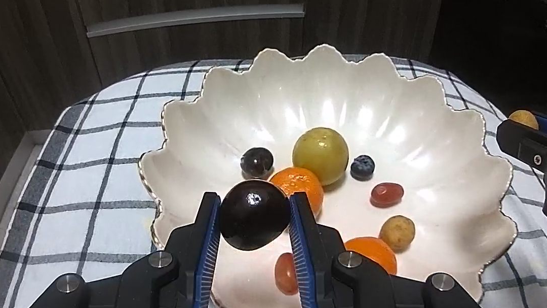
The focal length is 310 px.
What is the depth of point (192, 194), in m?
0.230
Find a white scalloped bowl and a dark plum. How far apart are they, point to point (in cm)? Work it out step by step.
White scalloped bowl: at (425, 146), depth ~ 26.2 cm
Dark plum: at (256, 210), depth ~ 10.7 cm
Difference across the image ~ 16.1 cm
Depth difference = 26.2 - 10.7 = 15.5 cm
Distance = sqrt(difference across the image**2 + depth difference**2) = sqrt(16.1**2 + 15.5**2) = 22.3 cm
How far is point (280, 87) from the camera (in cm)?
31.3
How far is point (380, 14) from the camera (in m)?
0.775
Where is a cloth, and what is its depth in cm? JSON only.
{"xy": [84, 212], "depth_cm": 23.9}
